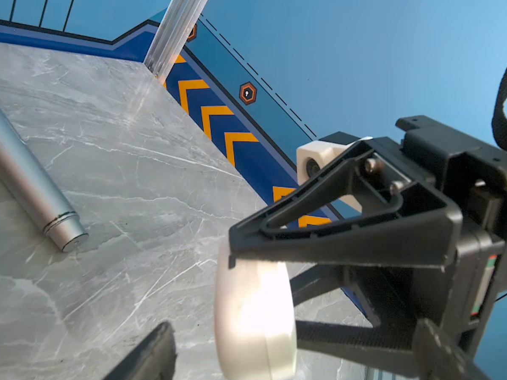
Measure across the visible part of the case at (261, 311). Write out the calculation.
Actual span: about 2.7 cm
Edges: (214, 313), (294, 310)
Span in pixels = sqrt((294 - 214)^2 + (313 - 310)^2) = 80 px
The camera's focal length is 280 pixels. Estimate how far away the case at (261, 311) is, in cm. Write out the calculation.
Distance = focal length * actual span / span in pixels = 280 * 2.7 / 80 = 9.4 cm
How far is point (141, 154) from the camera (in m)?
0.445
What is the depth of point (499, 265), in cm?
10.6
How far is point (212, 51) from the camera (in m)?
0.638
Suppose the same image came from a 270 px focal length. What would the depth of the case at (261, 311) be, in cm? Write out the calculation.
Distance = focal length * actual span / span in pixels = 270 * 2.7 / 80 = 9.1 cm
